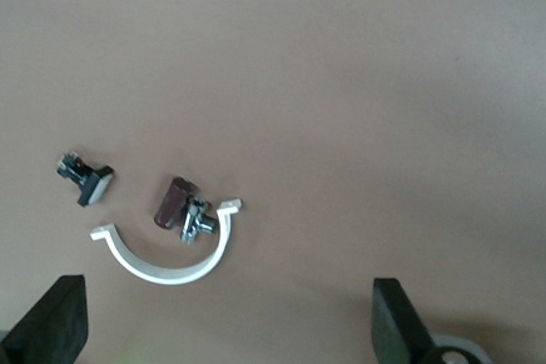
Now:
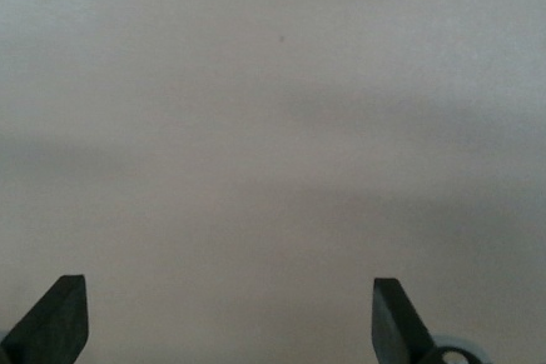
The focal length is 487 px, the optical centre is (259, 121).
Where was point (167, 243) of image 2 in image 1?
[332, 173]
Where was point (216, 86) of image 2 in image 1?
[400, 79]
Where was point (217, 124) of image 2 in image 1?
[392, 104]
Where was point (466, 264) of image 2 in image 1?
[532, 246]
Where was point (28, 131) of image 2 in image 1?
[265, 76]
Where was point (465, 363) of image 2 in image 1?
on the gripper
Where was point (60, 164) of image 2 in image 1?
[279, 103]
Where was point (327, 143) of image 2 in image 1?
[463, 137]
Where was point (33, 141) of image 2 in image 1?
[266, 83]
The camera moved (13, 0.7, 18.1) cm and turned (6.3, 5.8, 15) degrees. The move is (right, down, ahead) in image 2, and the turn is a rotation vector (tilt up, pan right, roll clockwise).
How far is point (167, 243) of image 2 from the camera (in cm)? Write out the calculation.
Match in image 1: (332, 173)
Lens distortion: small
With the camera's turn undone = (332, 173) rotated by (-6.3, -5.8, -15) degrees = (301, 212)
Parallax in x = 301 - 167 = 134 px
Pixels from centre = 301 - 259 = 42 px
Depth = (focal length · move right - pixels from centre · move ahead) / parallax = (487 · 13 - 42 · 18.1) / 134 = (6331 - 760.2) / 134 = 5570.8 / 134 = 41.6 cm
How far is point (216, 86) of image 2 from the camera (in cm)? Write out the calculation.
Match in image 1: (400, 79)
Lens distortion: small
With the camera's turn undone = (400, 79) rotated by (-6.3, -5.8, -15) degrees = (339, 105)
Parallax in x = 339 - 216 = 123 px
Pixels from centre = 339 - 259 = 80 px
Depth = (focal length · move right - pixels from centre · move ahead) / parallax = (487 · 13 - 80 · 18.1) / 123 = (6331 - 1448) / 123 = 4883 / 123 = 39.7 cm
